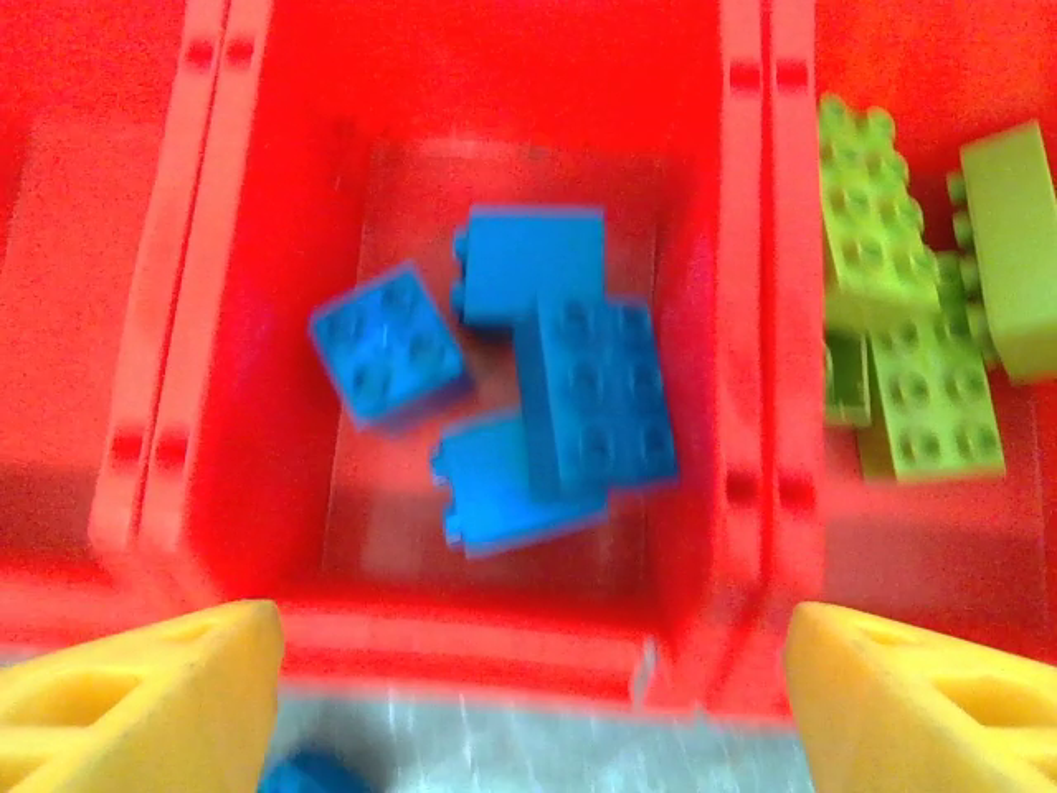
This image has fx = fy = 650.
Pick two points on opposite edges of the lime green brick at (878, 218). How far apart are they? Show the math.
Actual size ~ 6.2 cm
Edges: (874, 109), (883, 329)
Size in pixels = sqrt((883 - 874)**2 + (329 - 109)**2) = 220 px
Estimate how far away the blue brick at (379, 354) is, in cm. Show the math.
Actual size ~ 3.2 cm
Edges: (333, 379), (442, 321)
Size in pixels = sqrt((442 - 333)**2 + (379 - 321)**2) = 123 px
Depth = focal length * actual size / size in pixels = 650 * 3.2 / 123 = 16.9 cm
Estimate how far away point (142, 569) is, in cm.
13.1
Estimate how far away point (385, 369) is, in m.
0.167
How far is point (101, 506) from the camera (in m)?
0.126
